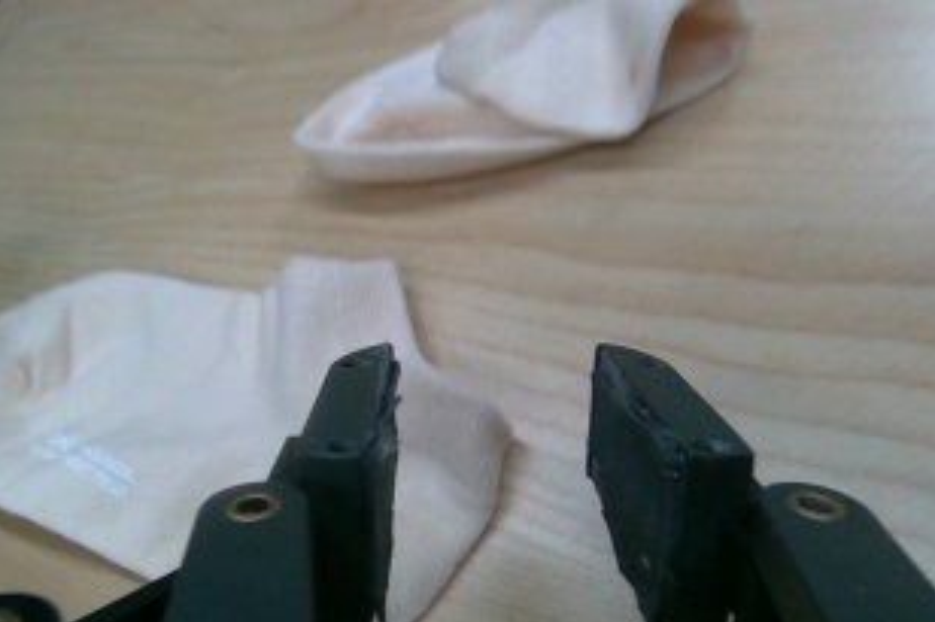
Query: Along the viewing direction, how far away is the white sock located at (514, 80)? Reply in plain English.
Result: I'd say 17.2 cm.
